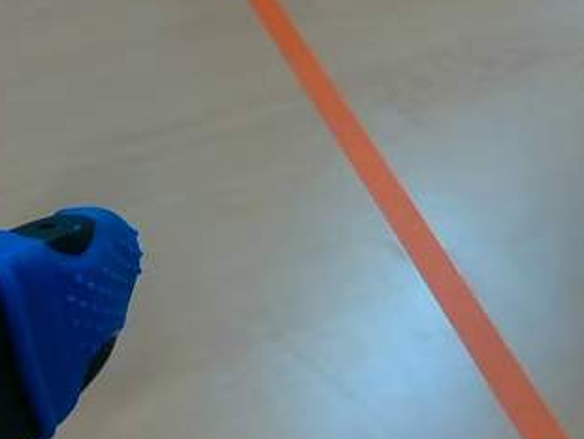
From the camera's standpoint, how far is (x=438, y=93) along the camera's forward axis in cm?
47.5

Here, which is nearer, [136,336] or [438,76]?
[136,336]

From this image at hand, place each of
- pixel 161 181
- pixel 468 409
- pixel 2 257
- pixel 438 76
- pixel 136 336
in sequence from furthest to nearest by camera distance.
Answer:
pixel 438 76
pixel 161 181
pixel 136 336
pixel 468 409
pixel 2 257

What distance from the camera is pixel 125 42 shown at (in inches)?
20.19

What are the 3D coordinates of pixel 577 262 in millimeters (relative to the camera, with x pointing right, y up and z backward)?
(156, -24, -392)

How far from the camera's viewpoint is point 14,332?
0.090 metres

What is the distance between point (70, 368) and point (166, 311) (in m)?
0.288

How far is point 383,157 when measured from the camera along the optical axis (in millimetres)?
443

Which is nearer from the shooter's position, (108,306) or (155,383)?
(108,306)

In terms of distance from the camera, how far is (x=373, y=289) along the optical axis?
388 millimetres

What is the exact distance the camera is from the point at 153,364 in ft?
1.208

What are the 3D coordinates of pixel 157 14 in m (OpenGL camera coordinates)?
(-0.094, 0.145, -0.531)

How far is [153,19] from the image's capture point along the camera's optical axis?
1.726ft

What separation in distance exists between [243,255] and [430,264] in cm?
10.0

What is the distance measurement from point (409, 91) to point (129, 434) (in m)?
0.268

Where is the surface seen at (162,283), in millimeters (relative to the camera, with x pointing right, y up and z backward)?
(-66, -33, -396)

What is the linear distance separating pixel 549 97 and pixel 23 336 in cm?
43.9

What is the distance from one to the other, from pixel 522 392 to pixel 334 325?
0.098 metres

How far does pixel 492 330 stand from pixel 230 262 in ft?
0.465

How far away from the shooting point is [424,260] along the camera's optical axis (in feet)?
1.304

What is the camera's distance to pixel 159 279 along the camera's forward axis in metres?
0.397

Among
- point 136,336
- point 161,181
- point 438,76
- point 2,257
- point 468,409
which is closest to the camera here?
point 2,257

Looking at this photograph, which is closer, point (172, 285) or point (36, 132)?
point (172, 285)
